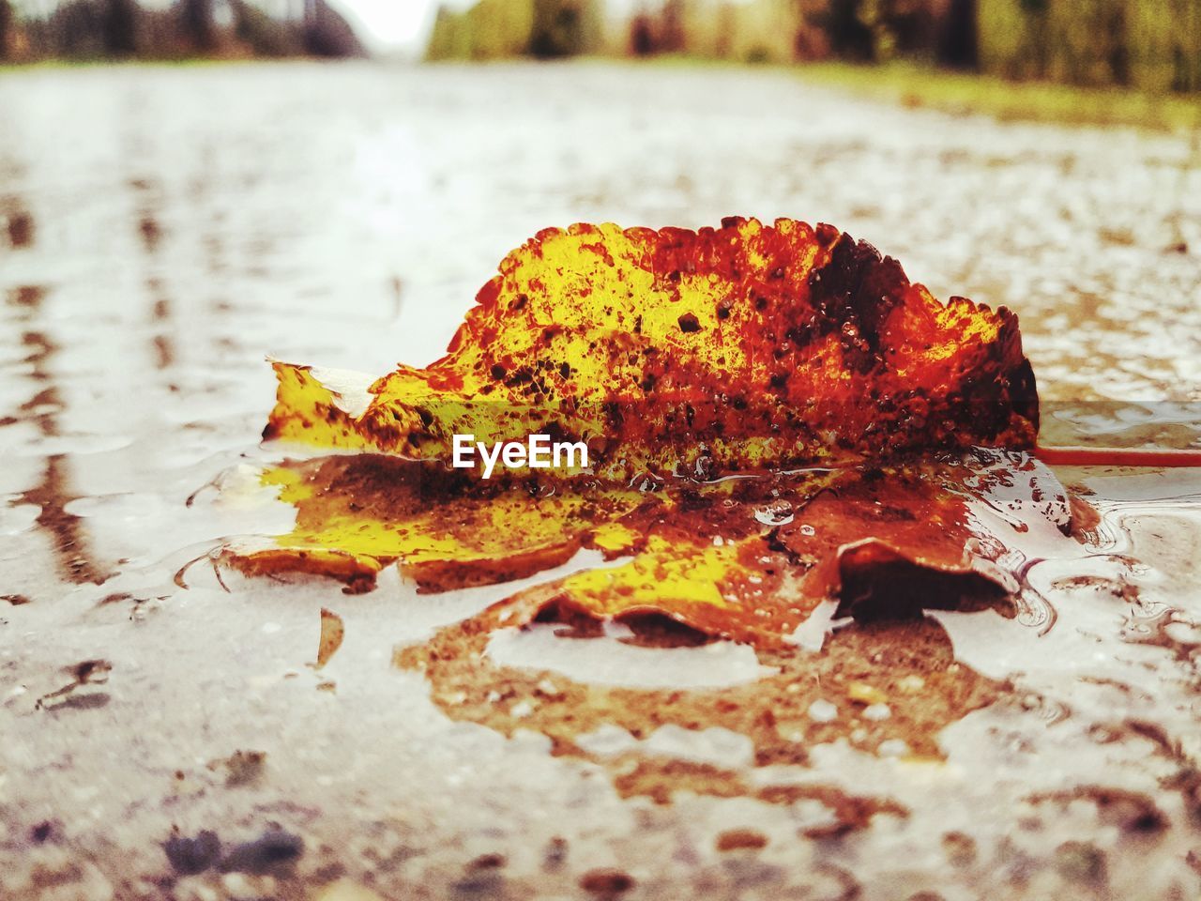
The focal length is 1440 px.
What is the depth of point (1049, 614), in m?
0.110
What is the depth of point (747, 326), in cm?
12.2
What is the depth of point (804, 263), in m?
0.119
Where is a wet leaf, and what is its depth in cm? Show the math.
Pixel: (674, 436)
Endpoints: (266, 472), (1034, 424)
Size in pixels = sqrt((1034 - 266)^2 + (472 - 424)^2) = 769 px
True size: about 6.5 cm
Depth = focal length * true size / size in pixels = 1440 * 6.5 / 769 = 12.2 cm
